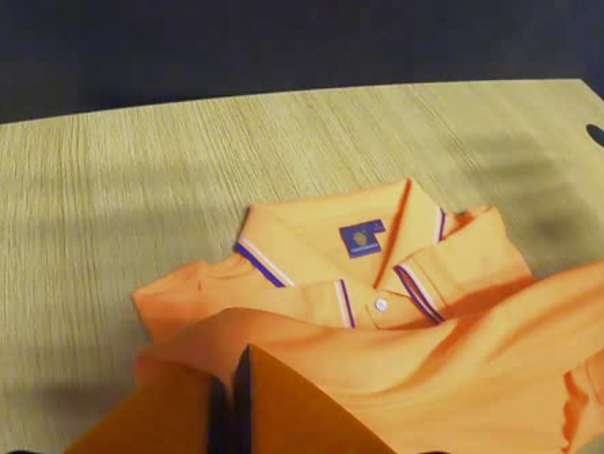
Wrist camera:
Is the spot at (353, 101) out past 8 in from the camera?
Yes
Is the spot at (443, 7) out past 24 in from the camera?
No
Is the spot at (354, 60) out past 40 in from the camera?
No
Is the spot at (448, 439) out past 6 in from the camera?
Yes
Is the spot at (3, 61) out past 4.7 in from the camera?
Yes
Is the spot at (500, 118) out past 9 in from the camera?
Yes
